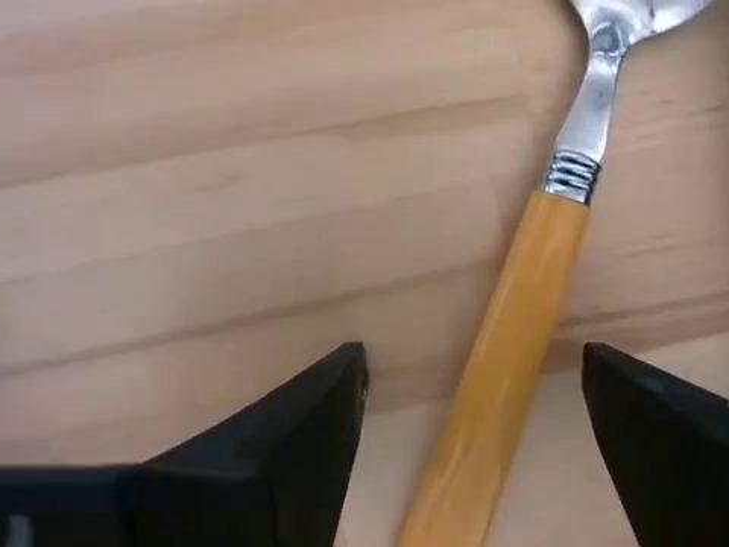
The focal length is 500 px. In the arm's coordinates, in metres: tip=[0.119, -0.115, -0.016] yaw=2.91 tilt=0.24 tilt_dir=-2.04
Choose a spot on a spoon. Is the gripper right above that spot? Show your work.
Spoon: pixel (536, 274)
Going straight down, the gripper lands at: (482, 360)
Offset right in the picture ~ 0.011 m
Offset up in the picture ~ 0.019 m
Picture right, in the arm's axes = (cos(yaw), sin(yaw)) = (cos(2.91), sin(2.91)) = (-0.973, 0.230)
Picture up, in the arm's axes = (-sin(yaw), cos(yaw)) = (-0.230, -0.973)
Move = offset right * picture right + offset up * picture up = 0.011 * (-0.973, 0.230) + 0.019 * (-0.230, -0.973) = (-0.015, -0.016) m
Goal = tip + move = (0.119, -0.115) + (-0.015, -0.016) = (0.104, -0.131) m
Length of the move = sqrt((-0.015)**2 + (-0.016)**2) = 0.022 m
Lined up (within 0.02 m)? 0.022 >= 0.02, so no
